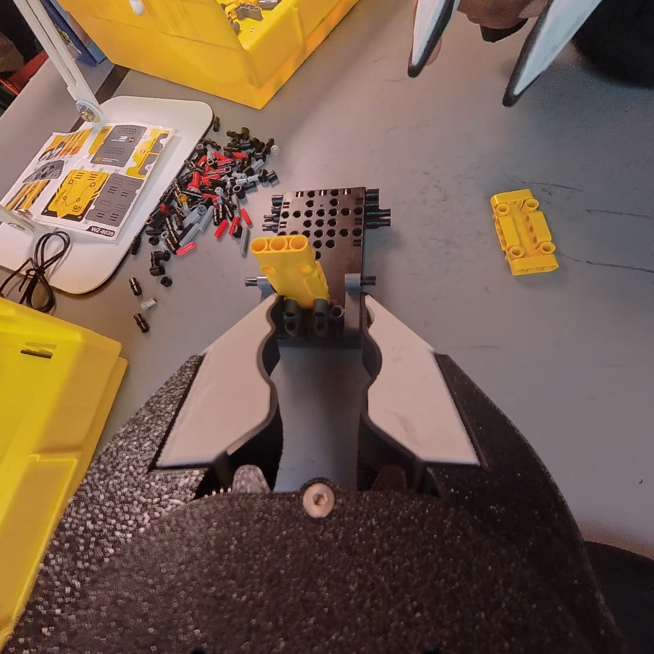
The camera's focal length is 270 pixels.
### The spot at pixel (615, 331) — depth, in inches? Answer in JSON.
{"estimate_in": 5.7}

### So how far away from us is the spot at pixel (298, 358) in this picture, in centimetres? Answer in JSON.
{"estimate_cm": 17.5}

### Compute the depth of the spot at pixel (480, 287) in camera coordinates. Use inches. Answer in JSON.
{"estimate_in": 6.6}

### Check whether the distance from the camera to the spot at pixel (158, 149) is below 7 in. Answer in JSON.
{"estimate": false}

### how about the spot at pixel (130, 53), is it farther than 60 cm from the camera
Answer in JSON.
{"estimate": false}

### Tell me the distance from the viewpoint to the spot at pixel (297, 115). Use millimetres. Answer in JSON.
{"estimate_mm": 253}

